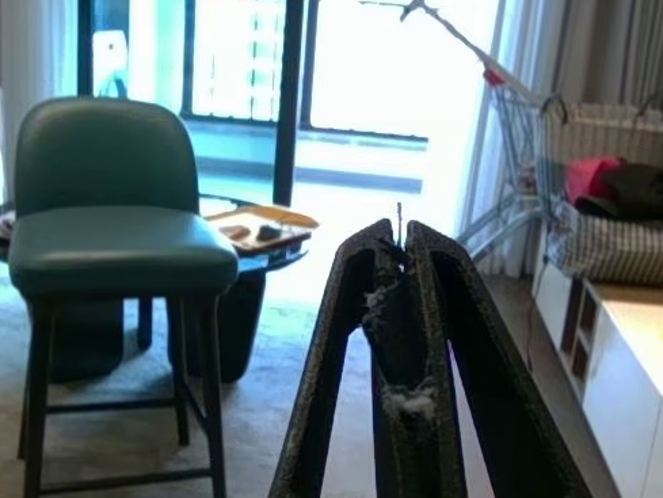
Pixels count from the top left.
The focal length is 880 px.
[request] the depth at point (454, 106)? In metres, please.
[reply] 3.78
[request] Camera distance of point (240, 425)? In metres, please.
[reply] 2.28
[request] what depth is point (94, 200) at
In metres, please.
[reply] 1.88
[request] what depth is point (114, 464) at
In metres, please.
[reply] 2.04
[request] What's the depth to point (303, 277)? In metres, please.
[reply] 3.53
